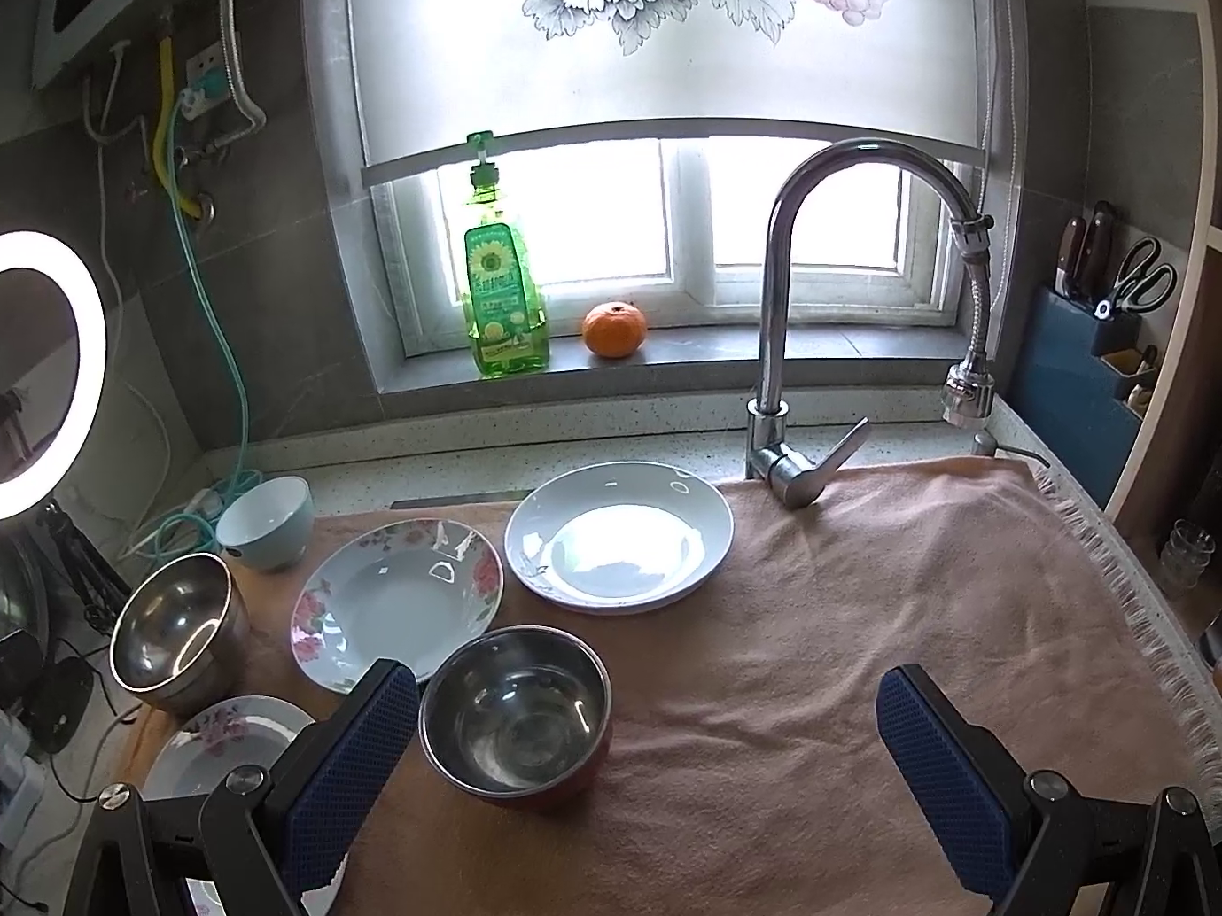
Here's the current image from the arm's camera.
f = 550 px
Is the pinkish-brown towel at column 820, row 688 positioned on the right or on the left of the orange at column 613, row 329, as seen in the image?
=> Right
If you use the pinkish-brown towel at column 820, row 688 as a reference, is the green soap bottle on the left or the right in the photo?
=> Left
Is the orange at column 613, row 329 too broad to fit between fingers with a 100 mm opening?
=> Nope
Looking at the pinkish-brown towel at column 820, row 688, would the orange at column 613, row 329 have to come closer to the camera or go farther from it to end up there?
=> Closer
In the wrist camera image, which vertical direction is the pinkish-brown towel at column 820, row 688 from the green soap bottle? Reply with down or up.
=> Down
If someone dragged the pinkish-brown towel at column 820, row 688 to the green soap bottle, would that drag bring the object closer to the camera or farther from it?
=> Farther
